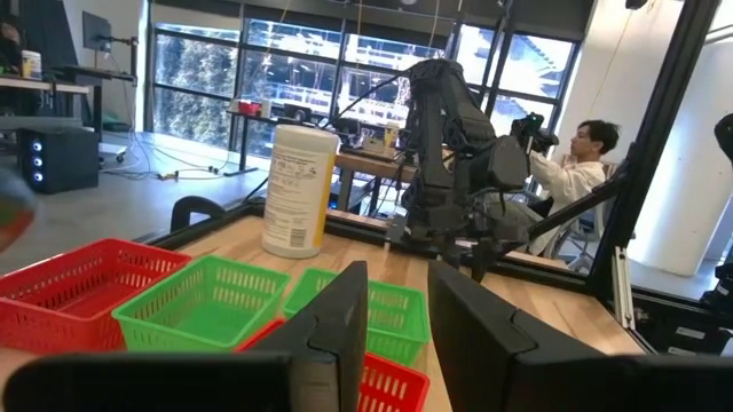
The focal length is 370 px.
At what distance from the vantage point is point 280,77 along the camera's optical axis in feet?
14.408

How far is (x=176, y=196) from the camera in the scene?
3479 millimetres

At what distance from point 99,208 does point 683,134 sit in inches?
203.25

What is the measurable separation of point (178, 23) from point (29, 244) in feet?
11.010

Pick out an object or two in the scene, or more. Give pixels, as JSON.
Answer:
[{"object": "person", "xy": [584, 175]}]

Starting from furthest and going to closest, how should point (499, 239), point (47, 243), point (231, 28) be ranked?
1. point (231, 28)
2. point (47, 243)
3. point (499, 239)

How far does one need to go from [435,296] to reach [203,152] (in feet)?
16.734

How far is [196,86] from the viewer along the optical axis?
14.880 feet

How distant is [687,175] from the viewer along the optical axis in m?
3.510

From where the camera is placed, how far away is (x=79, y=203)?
2880mm

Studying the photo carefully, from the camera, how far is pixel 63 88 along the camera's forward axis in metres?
3.103

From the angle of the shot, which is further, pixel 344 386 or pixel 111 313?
pixel 111 313

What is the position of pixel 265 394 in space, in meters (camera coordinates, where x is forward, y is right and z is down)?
(0.035, -0.010, 0.018)

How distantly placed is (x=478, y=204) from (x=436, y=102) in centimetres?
25.1

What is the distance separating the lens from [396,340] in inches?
15.09

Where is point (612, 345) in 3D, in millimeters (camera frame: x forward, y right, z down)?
(545, 361, 201)

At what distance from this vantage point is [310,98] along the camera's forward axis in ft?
14.393

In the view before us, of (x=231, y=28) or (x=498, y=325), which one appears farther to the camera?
(x=231, y=28)
